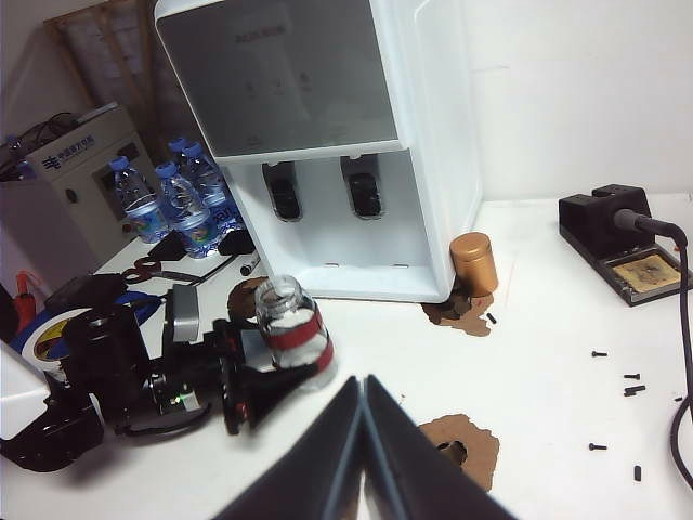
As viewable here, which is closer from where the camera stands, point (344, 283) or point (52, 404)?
point (52, 404)

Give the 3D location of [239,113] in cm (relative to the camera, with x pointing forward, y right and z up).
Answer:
(51.1, -11.7, 15.1)

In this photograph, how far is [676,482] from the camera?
36.1cm

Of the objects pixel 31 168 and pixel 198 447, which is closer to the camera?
pixel 198 447

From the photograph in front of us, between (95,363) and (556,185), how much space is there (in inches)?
24.16

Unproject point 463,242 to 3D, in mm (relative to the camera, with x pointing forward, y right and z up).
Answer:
(572, 129, 19)

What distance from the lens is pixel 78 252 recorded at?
2245 mm

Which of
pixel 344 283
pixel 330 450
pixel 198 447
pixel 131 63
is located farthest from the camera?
pixel 131 63

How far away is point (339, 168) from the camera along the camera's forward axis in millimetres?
549

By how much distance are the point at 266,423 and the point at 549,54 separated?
544 millimetres

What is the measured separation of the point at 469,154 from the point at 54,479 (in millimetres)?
624

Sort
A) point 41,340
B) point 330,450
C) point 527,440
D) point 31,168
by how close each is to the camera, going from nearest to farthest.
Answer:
1. point 330,450
2. point 527,440
3. point 41,340
4. point 31,168

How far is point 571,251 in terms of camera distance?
0.599m

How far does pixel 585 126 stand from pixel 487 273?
0.250 meters

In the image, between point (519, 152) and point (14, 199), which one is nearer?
point (519, 152)

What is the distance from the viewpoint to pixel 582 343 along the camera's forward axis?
1.588 ft

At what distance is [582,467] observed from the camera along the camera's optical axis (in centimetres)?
38.8

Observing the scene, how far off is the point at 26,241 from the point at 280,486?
2.773 metres

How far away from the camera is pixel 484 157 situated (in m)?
0.718

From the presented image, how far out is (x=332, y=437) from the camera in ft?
0.257

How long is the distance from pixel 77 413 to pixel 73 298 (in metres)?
0.389

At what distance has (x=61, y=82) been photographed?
8.911 ft

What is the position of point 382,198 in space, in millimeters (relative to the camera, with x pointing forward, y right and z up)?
(551, 34, 67)
